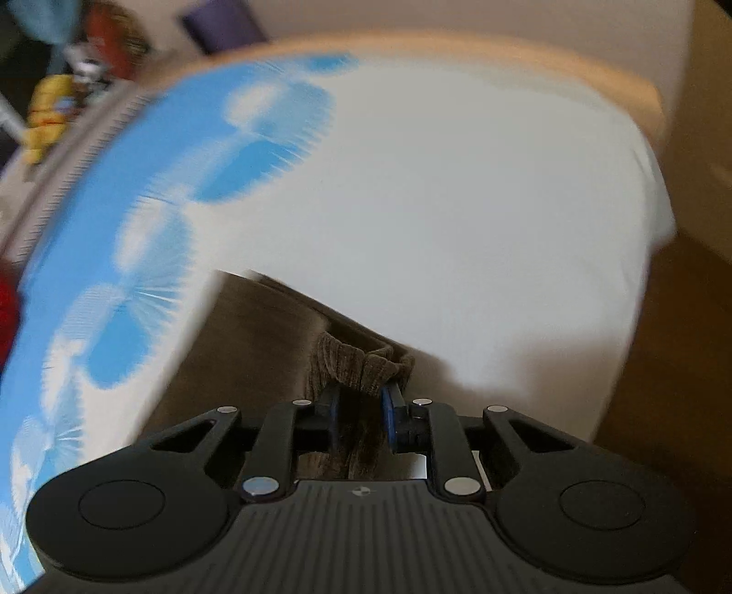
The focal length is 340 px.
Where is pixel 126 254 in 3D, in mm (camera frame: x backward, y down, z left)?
(-424, -81, 367)

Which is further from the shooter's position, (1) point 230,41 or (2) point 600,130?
(1) point 230,41

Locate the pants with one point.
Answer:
[361, 365]

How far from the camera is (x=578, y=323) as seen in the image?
0.680ft

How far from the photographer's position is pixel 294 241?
31.3 centimetres

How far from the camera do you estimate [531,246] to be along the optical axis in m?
0.24

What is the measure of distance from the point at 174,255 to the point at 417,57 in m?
0.44

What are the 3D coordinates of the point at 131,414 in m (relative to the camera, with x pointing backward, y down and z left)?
(-0.287, 0.115, 0.251)

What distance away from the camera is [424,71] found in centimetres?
38.3

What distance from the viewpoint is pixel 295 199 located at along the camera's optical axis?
340mm

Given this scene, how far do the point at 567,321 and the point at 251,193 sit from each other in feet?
1.15

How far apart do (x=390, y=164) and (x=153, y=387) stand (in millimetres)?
332

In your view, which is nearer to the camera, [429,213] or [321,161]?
[429,213]

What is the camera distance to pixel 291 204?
33.8 cm

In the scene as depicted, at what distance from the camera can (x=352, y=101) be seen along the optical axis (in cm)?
39.5

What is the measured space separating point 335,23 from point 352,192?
0.86m

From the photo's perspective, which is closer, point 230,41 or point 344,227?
point 344,227

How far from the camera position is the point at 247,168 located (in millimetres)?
397
